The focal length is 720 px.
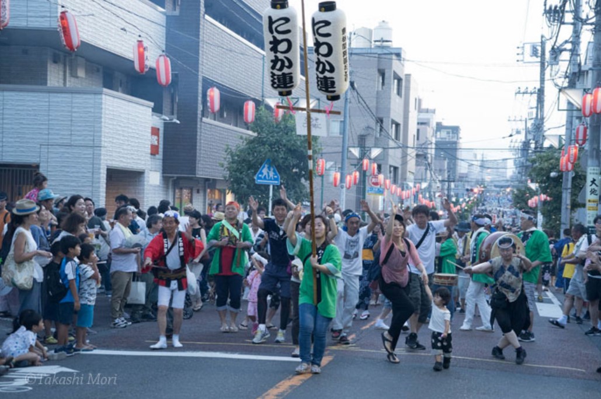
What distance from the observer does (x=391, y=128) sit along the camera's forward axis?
53938mm

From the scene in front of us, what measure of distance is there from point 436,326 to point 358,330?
2.90 meters

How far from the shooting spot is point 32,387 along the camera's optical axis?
23.6ft

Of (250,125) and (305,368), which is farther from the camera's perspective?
(250,125)

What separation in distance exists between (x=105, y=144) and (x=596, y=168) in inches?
497

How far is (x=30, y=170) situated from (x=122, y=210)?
30.5 ft

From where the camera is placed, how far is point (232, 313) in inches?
432

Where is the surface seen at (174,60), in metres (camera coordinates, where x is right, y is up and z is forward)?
(-4.35, 4.79, 24.94)

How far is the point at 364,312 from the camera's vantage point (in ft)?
44.3

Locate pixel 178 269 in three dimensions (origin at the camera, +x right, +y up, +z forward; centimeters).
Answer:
(-161, -92, 954)

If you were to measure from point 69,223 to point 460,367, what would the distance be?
17.3 feet

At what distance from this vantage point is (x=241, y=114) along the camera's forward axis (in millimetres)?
33938

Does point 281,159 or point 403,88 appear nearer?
point 281,159

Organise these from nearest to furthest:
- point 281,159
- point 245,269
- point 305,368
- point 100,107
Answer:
point 305,368
point 245,269
point 100,107
point 281,159

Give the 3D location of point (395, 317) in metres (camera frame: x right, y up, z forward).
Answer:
(1.17, -1.45, 8.86)

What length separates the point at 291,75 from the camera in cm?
899

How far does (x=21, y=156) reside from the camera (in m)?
19.2

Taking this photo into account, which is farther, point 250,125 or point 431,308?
point 250,125

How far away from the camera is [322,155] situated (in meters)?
49.1

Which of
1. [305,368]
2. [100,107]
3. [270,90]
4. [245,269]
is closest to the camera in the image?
[305,368]

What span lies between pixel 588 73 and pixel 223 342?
33.9 metres

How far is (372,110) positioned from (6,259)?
146 feet

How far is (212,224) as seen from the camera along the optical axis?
15.0m
